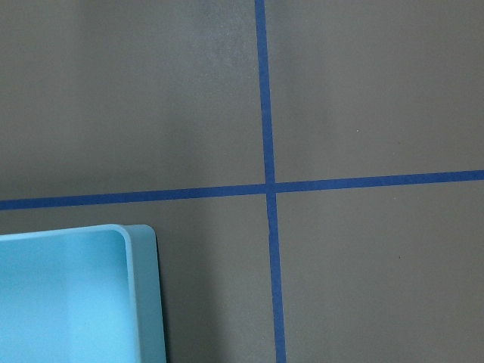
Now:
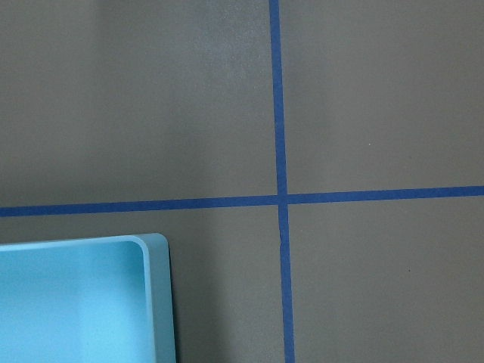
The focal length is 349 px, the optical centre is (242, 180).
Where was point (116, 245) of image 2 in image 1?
[103, 237]
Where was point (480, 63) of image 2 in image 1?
[468, 48]
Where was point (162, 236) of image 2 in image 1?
[150, 227]
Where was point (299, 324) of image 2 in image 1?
[289, 313]
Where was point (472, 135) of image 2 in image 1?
[460, 120]
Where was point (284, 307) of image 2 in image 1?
[274, 297]
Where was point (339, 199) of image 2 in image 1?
[328, 186]
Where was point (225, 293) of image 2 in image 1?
[214, 284]
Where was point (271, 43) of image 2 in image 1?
[256, 30]
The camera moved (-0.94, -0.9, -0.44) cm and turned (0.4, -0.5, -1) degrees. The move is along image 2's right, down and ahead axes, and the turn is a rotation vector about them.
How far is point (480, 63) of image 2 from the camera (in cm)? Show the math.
Same point in image 1: (468, 48)
Lens distortion: small
Corrected for the turn = (468, 48) rotated by (-0.4, 0.5, 1) degrees = (474, 54)
Parallax in y = 54 - 63 = -9 px, too small to triangulate
Estimated depth ≈ 37.1 cm
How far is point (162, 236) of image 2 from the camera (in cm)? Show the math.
Same point in image 1: (150, 227)
Lens distortion: small
Corrected for the turn = (150, 227) rotated by (-0.4, 0.5, 1) degrees = (152, 228)
Parallax in x = 152 - 162 = -10 px
Pixels from centre = 152 - 242 = -90 px
Depth = (focal length * move right - pixels from centre * move ahead) / parallax = (349 * (-0.94) - (-90) * (-0.44)) / (-10) = (-328.06 - 39.6) / (-10) = -367.66 / (-10) = 36.8 cm
